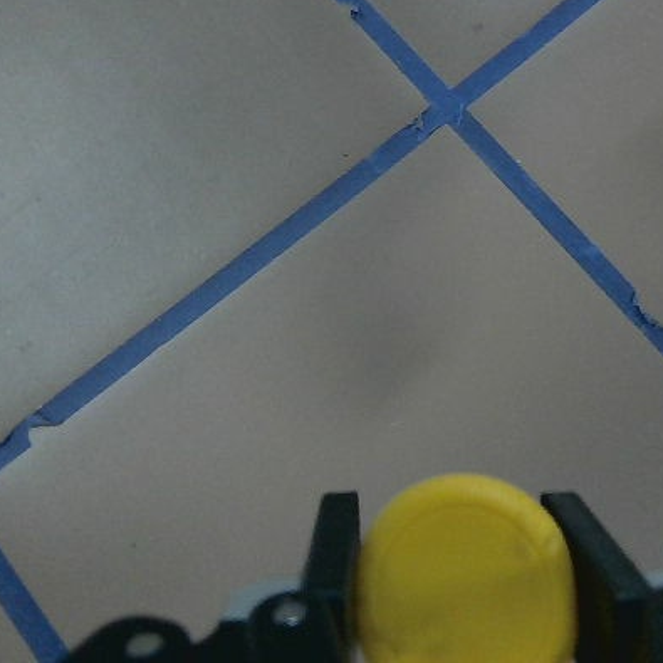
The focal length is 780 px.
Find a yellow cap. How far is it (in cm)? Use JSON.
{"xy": [464, 566], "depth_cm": 13.4}
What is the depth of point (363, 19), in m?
0.33
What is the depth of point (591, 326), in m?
0.30
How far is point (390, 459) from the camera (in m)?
0.29
